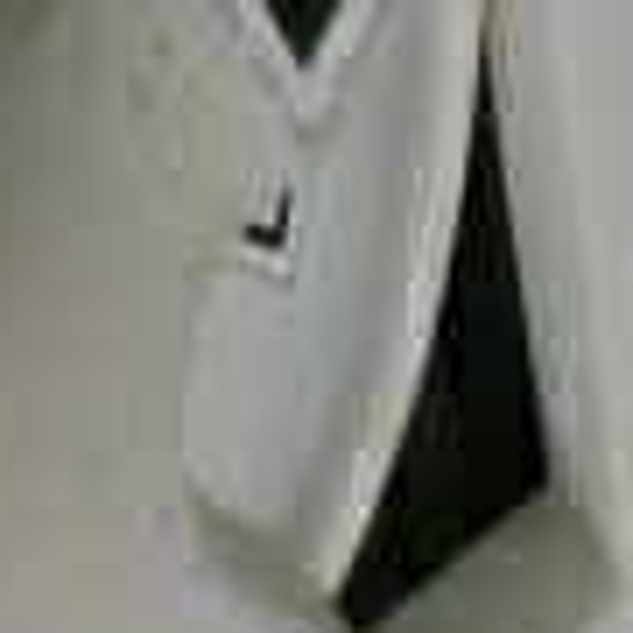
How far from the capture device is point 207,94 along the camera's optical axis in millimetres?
97

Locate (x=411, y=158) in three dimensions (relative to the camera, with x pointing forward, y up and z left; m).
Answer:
(0.219, 0.017, -0.018)

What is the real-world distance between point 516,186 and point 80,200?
15.6 centimetres

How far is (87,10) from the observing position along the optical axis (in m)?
0.092

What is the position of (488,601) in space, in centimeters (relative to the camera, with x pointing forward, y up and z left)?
(25.0, -3.5, -3.7)

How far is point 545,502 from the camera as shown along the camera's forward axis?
0.261 meters

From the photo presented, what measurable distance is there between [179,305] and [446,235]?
12.4 cm

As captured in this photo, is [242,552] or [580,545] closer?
[242,552]

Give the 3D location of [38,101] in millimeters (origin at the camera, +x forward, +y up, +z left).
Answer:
(92, 10, 23)

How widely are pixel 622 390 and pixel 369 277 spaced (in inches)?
1.98

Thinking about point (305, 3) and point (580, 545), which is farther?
point (580, 545)

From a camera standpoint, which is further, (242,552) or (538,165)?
(538,165)

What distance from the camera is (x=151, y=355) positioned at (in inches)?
3.92

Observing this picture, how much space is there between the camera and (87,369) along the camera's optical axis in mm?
98

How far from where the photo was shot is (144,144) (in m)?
0.096

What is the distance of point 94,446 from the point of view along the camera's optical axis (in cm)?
9.9

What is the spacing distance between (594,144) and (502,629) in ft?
0.215

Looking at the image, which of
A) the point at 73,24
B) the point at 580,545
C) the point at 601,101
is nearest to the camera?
the point at 73,24

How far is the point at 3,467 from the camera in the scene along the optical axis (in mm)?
97

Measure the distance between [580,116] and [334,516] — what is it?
6.4 cm

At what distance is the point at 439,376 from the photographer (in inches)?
9.83

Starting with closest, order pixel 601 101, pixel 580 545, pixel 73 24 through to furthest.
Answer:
pixel 73 24, pixel 601 101, pixel 580 545
